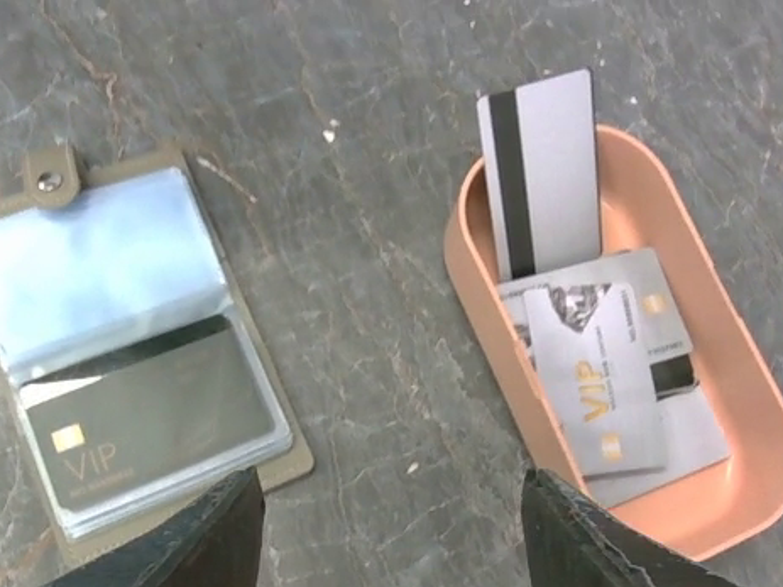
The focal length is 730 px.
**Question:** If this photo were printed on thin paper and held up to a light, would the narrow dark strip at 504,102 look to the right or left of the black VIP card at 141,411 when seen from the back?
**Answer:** left

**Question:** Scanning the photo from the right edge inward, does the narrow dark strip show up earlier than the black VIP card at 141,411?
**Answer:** yes

